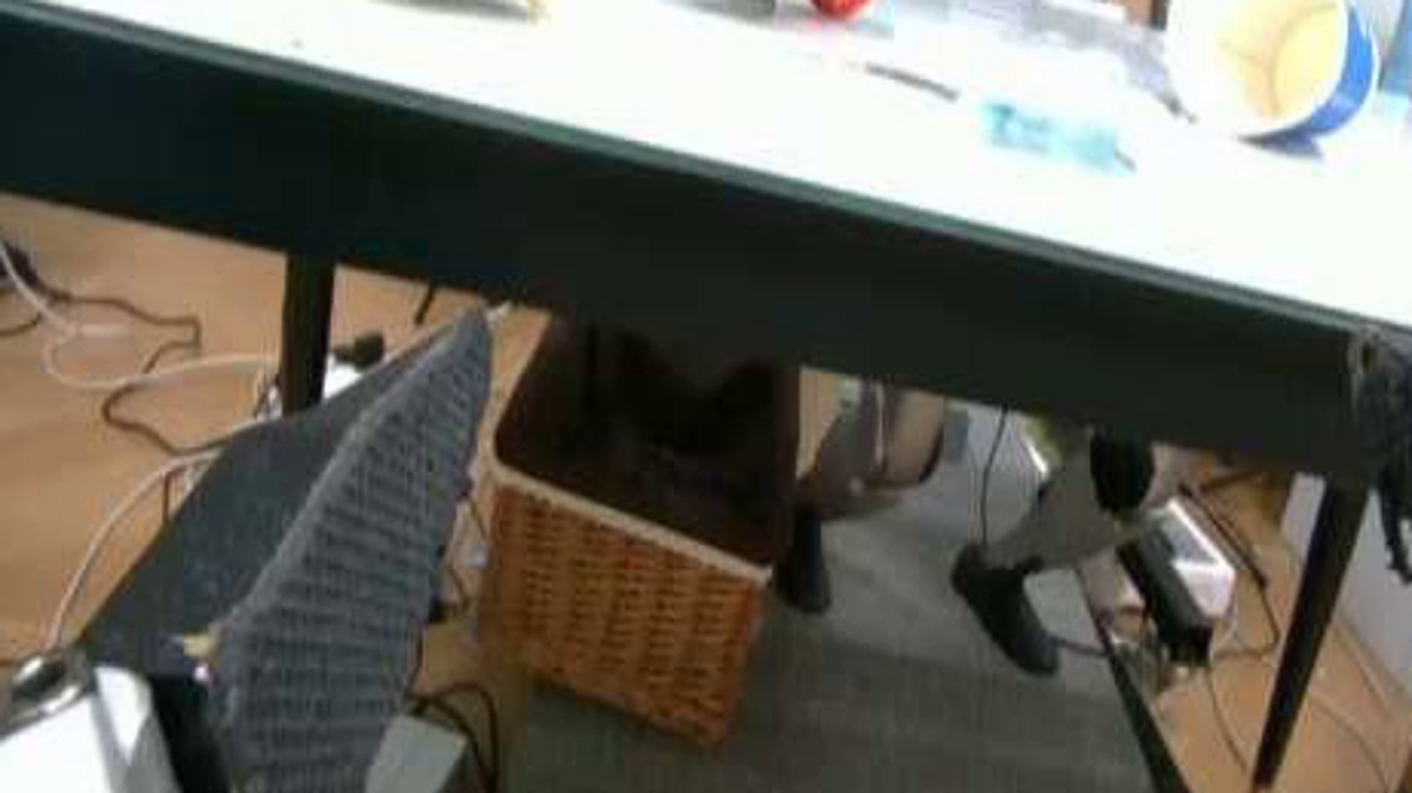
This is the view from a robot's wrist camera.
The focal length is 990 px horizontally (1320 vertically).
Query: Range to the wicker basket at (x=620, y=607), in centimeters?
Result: 105.3 cm or so.
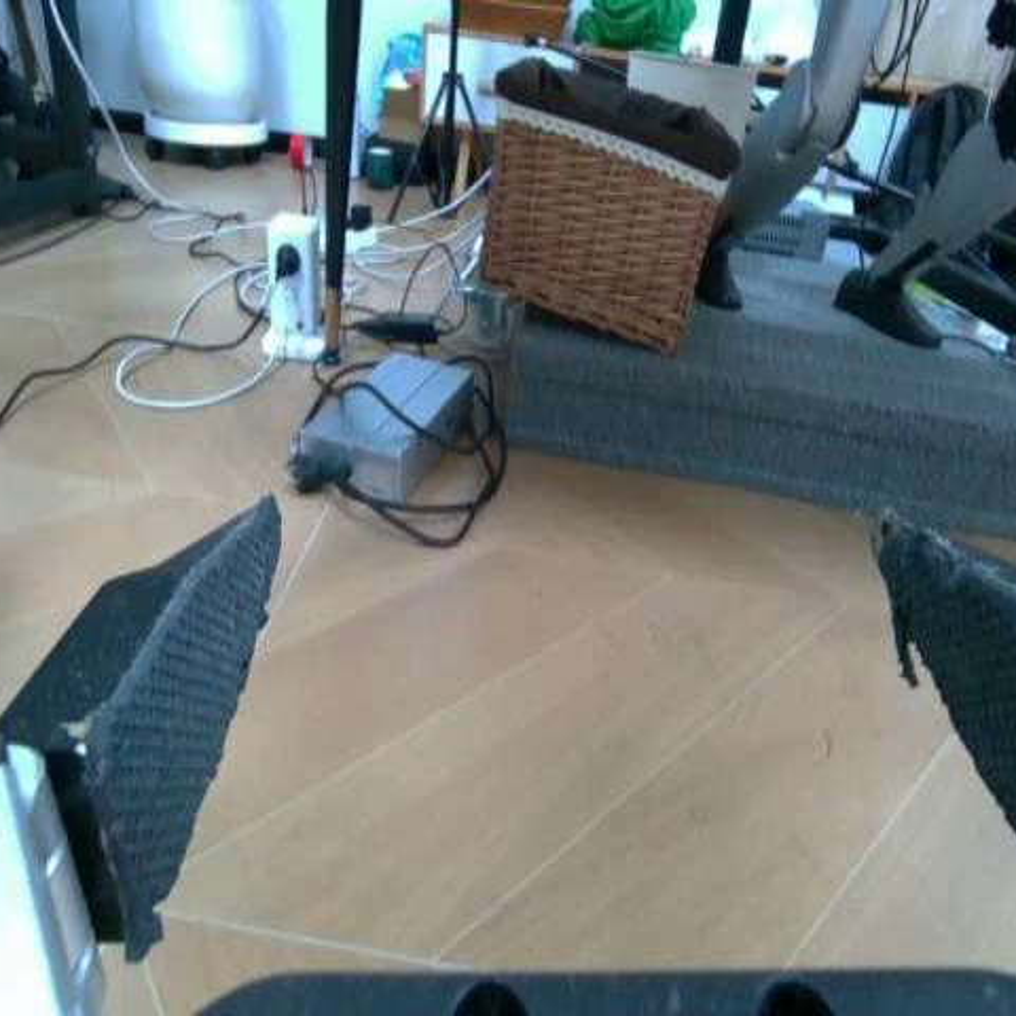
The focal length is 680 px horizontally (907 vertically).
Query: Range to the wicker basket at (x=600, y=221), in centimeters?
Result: 88.1 cm or so.
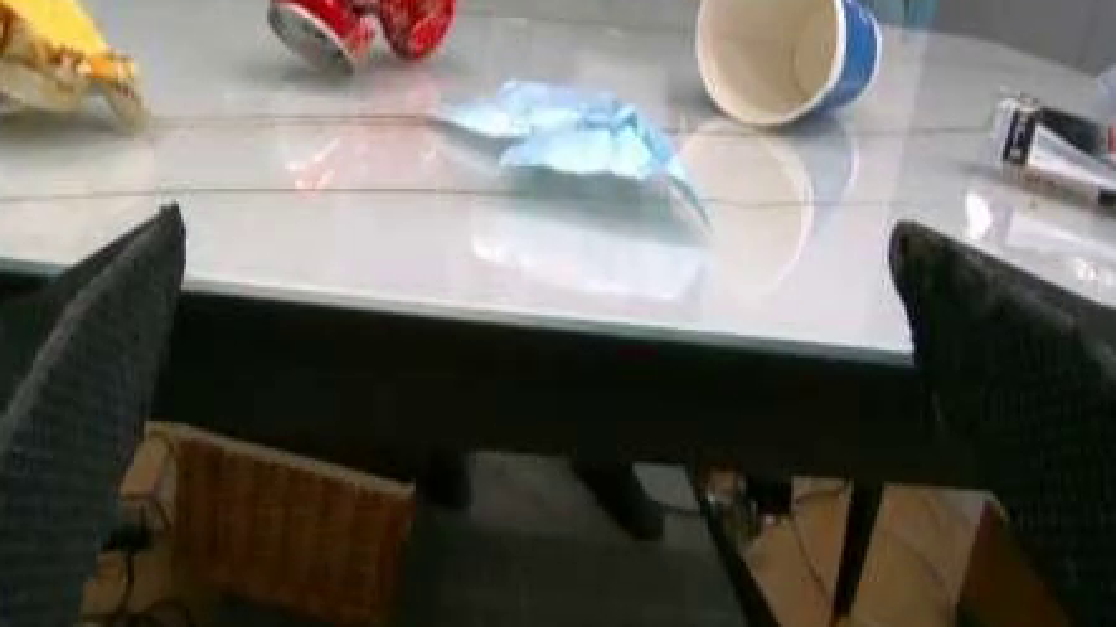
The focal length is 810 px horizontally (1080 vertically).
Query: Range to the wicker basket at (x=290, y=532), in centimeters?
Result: 103.7 cm or so.
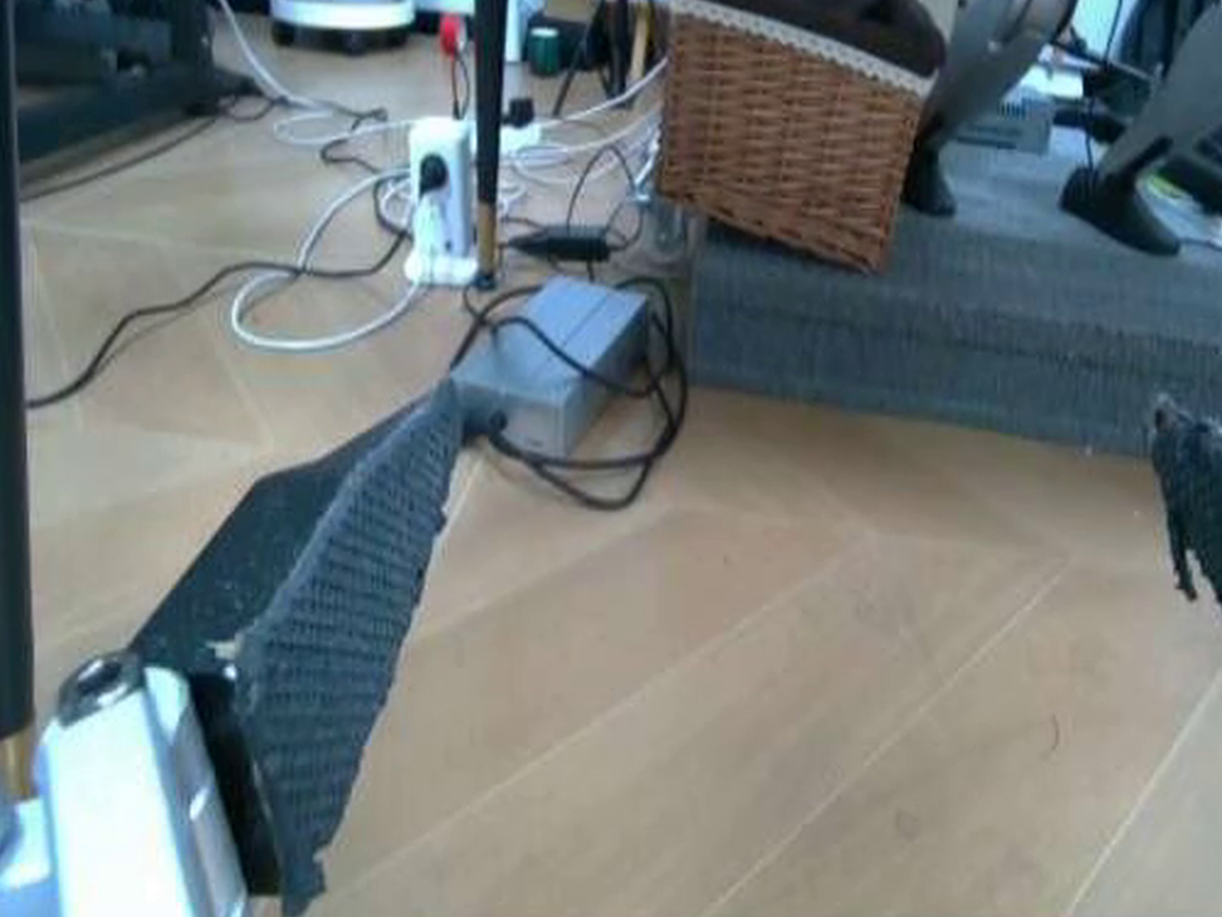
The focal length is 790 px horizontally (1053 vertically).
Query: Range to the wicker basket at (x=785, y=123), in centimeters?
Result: 89.4 cm or so.
